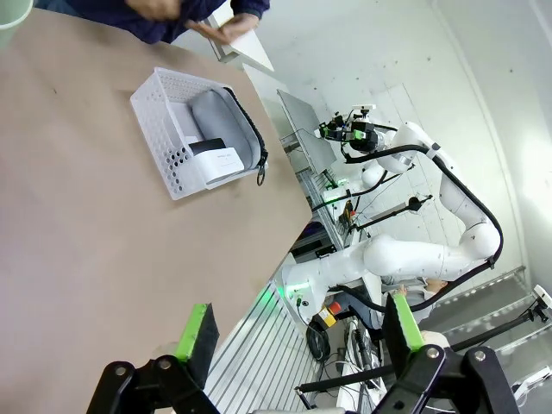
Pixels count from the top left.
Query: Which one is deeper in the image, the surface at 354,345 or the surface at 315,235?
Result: The surface at 315,235
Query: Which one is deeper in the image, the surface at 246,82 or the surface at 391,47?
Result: The surface at 391,47
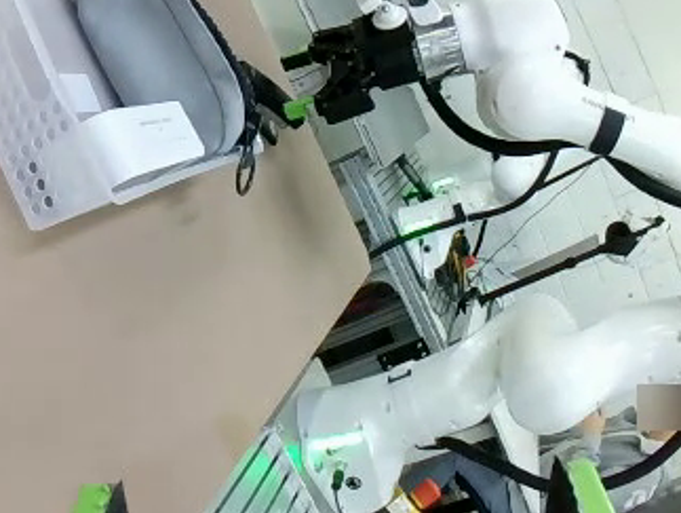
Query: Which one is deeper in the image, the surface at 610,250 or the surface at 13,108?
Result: The surface at 610,250
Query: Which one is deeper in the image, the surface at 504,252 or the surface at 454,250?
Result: The surface at 504,252
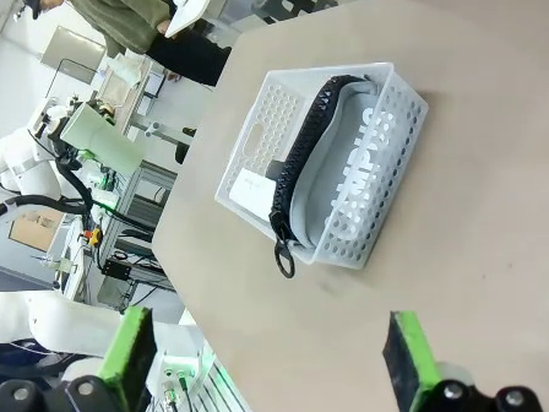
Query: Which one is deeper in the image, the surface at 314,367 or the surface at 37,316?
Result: The surface at 37,316
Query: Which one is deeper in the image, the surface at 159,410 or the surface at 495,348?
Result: The surface at 159,410
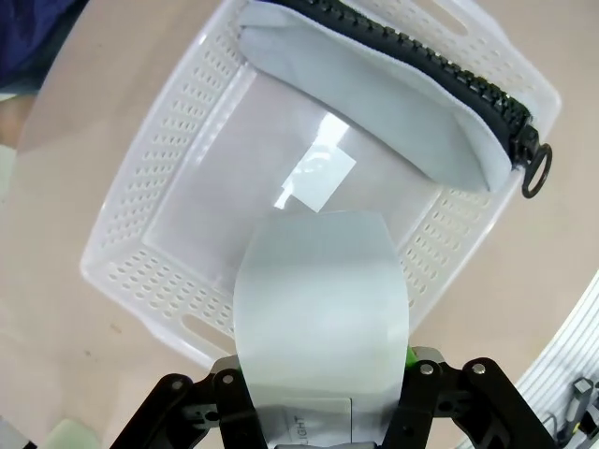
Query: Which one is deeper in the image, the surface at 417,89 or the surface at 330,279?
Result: The surface at 417,89
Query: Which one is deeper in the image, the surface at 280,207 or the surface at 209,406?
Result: The surface at 280,207
